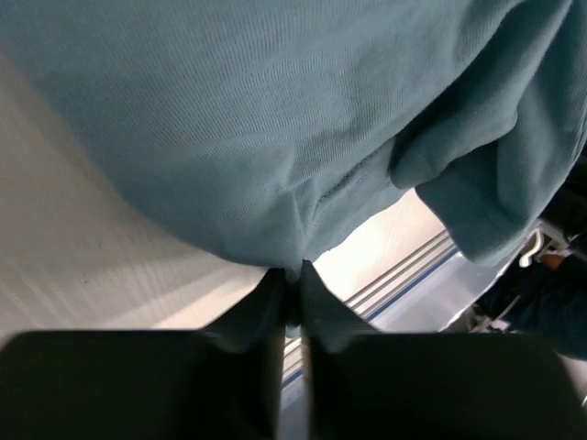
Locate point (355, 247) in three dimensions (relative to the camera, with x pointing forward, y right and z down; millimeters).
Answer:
(220, 45, 9)

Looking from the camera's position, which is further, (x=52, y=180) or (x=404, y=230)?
(x=404, y=230)

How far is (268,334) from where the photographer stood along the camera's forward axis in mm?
76

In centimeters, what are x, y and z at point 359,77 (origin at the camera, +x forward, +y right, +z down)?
(9.4, 2.1, -4.2)

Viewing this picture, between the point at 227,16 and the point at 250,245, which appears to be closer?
the point at 227,16

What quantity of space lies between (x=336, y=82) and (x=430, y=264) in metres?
0.295

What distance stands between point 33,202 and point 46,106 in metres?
0.026

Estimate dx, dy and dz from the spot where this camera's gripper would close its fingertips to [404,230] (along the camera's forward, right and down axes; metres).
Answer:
(0.100, 0.087, -0.019)

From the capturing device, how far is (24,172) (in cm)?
8.5

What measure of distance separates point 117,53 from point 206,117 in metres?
0.022

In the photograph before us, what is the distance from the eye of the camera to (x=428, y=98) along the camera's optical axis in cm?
10.4

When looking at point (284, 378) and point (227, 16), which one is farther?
point (284, 378)

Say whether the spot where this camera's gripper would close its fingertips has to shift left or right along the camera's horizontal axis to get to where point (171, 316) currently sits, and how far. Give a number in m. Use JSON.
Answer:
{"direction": "left", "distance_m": 0.047}

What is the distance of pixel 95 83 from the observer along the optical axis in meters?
0.068

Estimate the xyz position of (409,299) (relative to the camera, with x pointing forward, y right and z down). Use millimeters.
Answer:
(386, 139, 72)

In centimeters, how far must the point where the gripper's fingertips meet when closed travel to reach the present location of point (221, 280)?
2.9

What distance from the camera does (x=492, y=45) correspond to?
0.100 meters

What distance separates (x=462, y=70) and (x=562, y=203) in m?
0.404

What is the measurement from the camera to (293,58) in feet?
0.261

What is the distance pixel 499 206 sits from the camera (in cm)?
13.8

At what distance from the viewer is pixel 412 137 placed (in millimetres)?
141

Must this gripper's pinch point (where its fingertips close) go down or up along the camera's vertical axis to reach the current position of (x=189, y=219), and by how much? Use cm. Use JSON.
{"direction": "up", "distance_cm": 2.1}

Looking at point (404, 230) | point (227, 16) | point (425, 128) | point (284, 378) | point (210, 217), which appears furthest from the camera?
point (284, 378)

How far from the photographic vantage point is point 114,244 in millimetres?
114

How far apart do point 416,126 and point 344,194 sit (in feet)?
0.129

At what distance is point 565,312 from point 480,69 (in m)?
2.068

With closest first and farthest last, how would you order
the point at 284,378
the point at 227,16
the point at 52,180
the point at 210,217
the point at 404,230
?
the point at 227,16, the point at 52,180, the point at 210,217, the point at 404,230, the point at 284,378
